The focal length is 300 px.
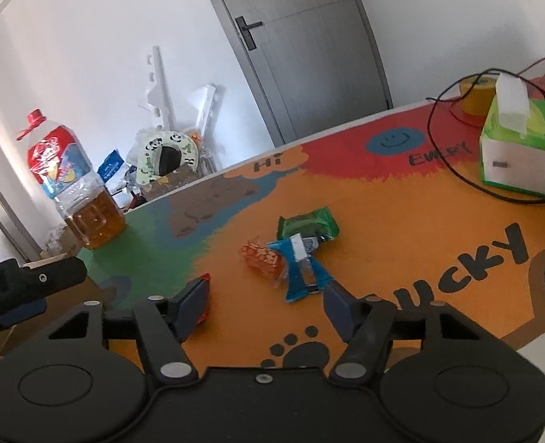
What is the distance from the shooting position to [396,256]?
0.826 ft

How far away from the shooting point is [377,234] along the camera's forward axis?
28.4 cm

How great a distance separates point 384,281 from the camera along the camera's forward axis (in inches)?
9.31

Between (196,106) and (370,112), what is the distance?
117.2cm

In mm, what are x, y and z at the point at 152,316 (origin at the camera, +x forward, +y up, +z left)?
(80, -29, 36)

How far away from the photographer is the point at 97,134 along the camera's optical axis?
1.851 m

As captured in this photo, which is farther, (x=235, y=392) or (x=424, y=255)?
(x=424, y=255)

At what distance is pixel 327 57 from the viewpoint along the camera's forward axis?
5.467ft

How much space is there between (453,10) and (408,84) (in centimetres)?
73.6

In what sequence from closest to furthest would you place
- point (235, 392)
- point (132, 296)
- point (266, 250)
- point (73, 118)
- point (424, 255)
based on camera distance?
point (235, 392) → point (424, 255) → point (266, 250) → point (132, 296) → point (73, 118)

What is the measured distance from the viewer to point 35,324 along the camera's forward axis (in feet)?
0.689

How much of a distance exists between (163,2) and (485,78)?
1.843 meters

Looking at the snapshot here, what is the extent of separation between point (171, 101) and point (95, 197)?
151.8 centimetres

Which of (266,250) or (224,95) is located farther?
(224,95)

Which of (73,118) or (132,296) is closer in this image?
(132,296)

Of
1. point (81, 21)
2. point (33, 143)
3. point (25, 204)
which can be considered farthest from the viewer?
point (25, 204)

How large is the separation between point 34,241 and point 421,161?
3089mm

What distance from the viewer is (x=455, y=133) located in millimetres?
368

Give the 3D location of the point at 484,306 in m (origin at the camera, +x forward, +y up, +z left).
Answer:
(0.175, -0.065, -0.159)

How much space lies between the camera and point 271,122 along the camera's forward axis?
74.77 inches

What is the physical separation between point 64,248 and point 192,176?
1.498 metres

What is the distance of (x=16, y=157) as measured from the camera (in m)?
1.879

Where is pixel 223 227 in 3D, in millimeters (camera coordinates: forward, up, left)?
(402, -9, 67)
